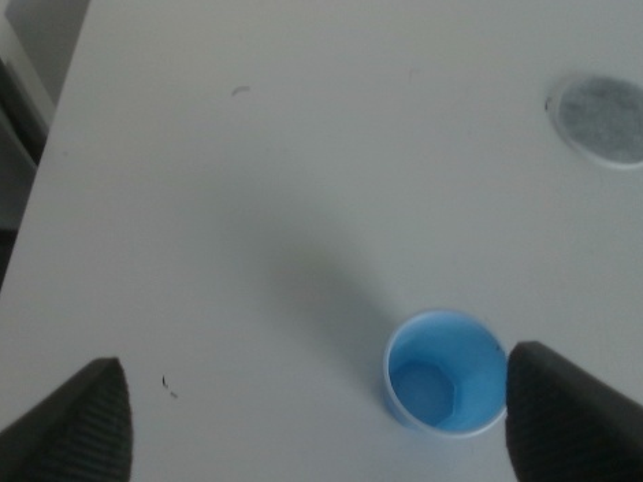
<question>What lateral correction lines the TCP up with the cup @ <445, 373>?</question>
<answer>Right by 3.5 in.</answer>
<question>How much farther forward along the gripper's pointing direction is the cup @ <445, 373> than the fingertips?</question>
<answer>Approx. 9.7 in.</answer>
